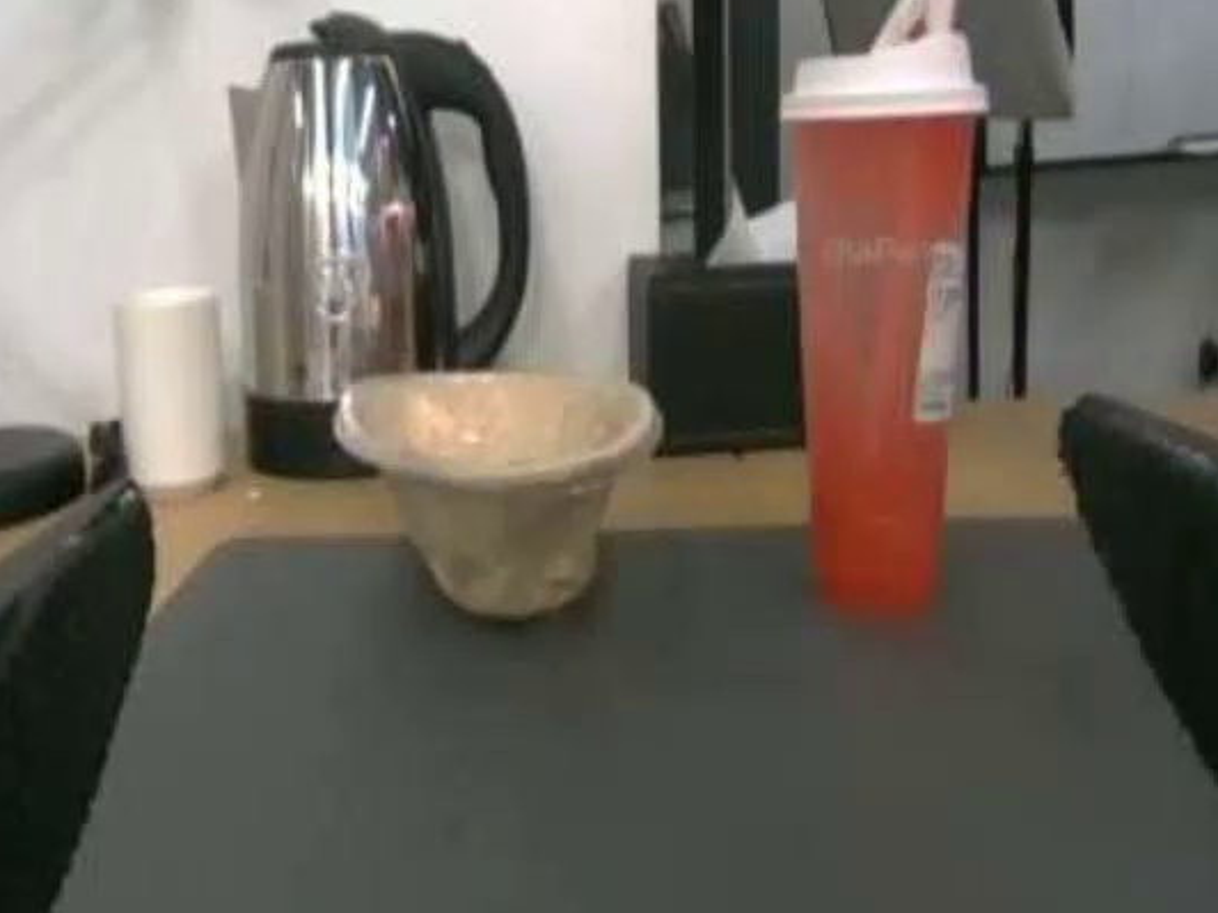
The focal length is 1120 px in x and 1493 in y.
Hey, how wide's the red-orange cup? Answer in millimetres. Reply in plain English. The estimated width of the red-orange cup is 67 millimeters.
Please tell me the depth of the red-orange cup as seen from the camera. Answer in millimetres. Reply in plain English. The camera is separated from the red-orange cup by 461 millimeters.
